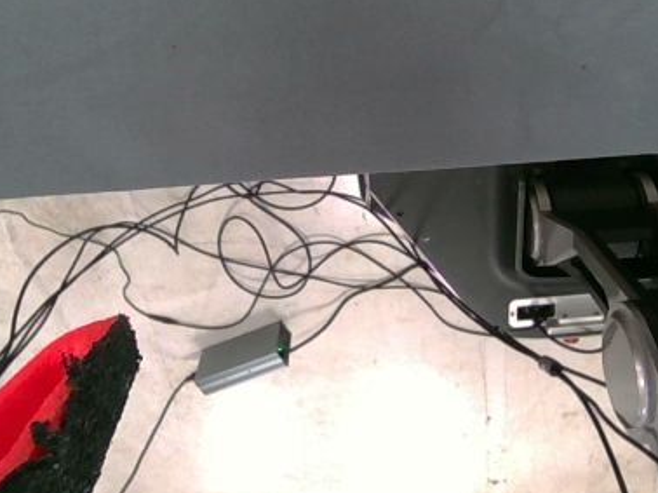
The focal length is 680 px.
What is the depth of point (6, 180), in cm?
27.9
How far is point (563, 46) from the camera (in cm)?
25.8
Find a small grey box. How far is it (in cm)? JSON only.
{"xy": [241, 357], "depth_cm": 144.1}
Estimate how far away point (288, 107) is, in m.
0.266
